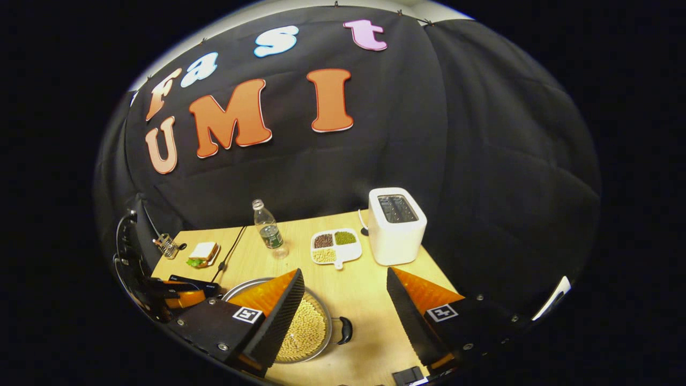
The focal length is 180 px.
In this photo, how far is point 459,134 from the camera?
63.0 centimetres

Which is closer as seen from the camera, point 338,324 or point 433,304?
point 433,304

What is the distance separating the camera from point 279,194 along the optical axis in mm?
798

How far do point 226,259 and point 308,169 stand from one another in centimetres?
54.6

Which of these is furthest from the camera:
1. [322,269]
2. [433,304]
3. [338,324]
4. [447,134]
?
[447,134]

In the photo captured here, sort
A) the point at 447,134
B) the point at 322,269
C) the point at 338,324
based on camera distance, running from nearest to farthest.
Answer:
the point at 338,324
the point at 322,269
the point at 447,134

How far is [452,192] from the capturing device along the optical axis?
0.812 m

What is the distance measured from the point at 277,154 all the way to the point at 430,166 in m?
0.739

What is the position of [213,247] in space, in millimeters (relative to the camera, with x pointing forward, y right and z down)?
(550, -500, 168)

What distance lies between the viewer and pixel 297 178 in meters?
0.770

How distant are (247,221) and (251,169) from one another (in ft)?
1.060

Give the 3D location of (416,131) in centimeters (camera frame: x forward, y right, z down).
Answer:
(68.2, 35.1, -40.9)

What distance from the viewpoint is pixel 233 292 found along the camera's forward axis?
1.128 ft

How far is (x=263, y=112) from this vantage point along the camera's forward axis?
553mm

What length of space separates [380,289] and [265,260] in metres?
0.375

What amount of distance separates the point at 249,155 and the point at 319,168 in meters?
0.316

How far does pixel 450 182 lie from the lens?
800 millimetres

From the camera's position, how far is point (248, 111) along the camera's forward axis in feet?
1.742

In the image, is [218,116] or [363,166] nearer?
[218,116]

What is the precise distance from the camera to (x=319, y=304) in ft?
1.110

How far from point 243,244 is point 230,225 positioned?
0.312 metres

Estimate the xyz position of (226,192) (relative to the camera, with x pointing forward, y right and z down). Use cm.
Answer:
(71.2, -53.7, -9.6)
